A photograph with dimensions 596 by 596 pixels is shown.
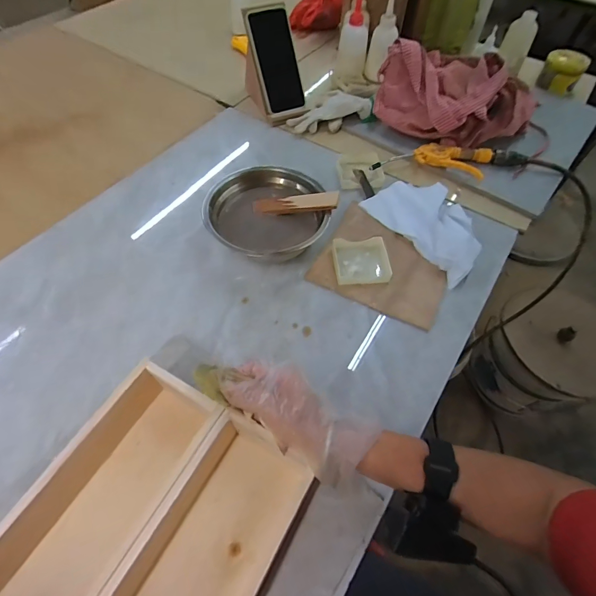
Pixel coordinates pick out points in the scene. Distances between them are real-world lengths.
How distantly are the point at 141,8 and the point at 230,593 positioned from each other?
1.224 metres

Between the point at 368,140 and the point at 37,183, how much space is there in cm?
59.5

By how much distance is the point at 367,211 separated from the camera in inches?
23.43

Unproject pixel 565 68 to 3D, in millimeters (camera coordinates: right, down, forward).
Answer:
(547, -470, 753)

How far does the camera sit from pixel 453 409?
1.164 meters

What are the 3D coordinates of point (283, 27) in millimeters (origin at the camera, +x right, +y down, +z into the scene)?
(-27, -506, 687)

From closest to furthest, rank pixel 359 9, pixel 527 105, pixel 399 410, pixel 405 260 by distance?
1. pixel 399 410
2. pixel 405 260
3. pixel 527 105
4. pixel 359 9

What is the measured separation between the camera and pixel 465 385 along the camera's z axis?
3.875 feet

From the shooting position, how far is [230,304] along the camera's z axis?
0.496 metres

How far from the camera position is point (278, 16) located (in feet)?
2.228

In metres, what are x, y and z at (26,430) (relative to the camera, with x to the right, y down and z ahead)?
(-0.295, 0.144, 0.399)

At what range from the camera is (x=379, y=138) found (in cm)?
71.0

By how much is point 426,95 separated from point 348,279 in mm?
409

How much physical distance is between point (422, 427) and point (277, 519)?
7.12 inches

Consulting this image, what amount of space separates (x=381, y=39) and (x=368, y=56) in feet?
0.143

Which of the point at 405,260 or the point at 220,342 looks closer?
the point at 220,342

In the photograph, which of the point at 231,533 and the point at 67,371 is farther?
the point at 67,371

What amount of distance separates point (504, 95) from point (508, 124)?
3.08 inches

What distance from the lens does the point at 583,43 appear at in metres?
1.928

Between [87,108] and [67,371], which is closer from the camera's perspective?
[67,371]

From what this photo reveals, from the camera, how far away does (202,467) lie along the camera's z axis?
369 millimetres

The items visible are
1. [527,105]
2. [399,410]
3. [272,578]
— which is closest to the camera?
[272,578]

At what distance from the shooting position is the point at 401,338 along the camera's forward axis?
0.469 meters
